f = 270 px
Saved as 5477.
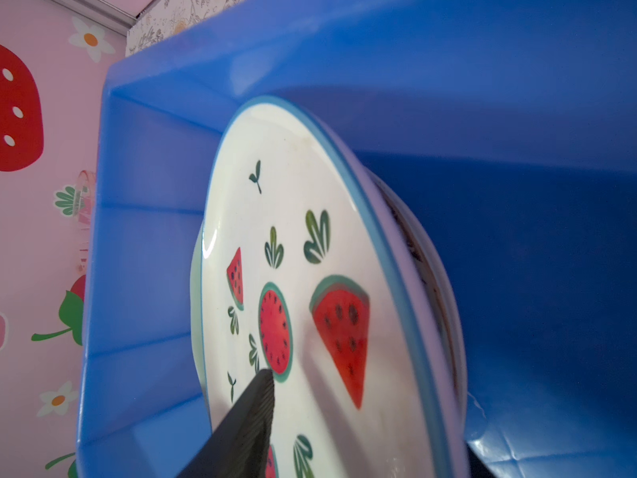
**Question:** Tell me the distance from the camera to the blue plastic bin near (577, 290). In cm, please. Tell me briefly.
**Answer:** Roughly 9.1cm.

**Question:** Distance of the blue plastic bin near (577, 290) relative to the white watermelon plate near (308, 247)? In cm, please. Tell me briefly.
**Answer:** Around 9.7cm.

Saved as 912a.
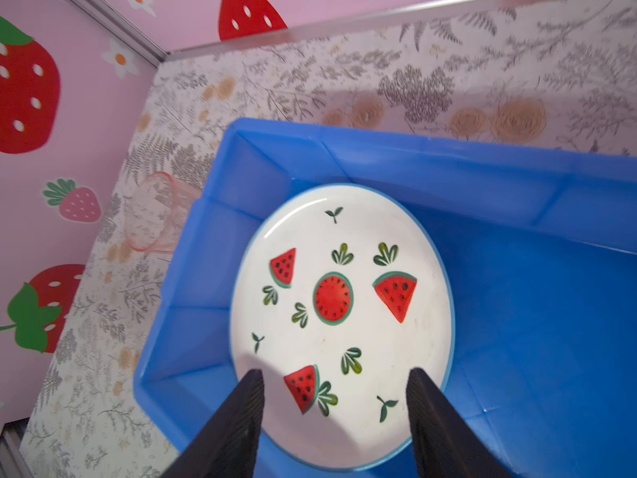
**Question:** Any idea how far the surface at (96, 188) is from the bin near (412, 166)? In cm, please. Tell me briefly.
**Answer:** 64.6cm

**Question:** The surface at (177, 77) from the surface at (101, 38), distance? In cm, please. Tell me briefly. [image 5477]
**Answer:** approx 59.6cm

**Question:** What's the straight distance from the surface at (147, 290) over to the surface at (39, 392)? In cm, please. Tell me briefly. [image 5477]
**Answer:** Approximately 57.7cm.

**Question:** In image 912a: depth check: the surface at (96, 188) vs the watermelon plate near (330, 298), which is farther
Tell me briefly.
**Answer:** the surface at (96, 188)

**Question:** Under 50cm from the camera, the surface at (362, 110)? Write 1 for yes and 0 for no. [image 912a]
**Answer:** 1

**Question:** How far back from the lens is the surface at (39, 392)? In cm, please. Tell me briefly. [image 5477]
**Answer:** 54.5cm or so.

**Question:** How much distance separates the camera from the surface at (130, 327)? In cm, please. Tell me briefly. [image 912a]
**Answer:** I'd estimate 42.5cm.

